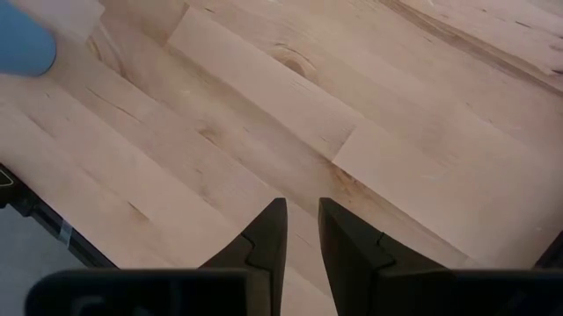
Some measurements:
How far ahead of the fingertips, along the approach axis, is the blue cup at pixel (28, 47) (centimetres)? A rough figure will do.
19
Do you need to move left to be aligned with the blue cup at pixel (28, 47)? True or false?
True.
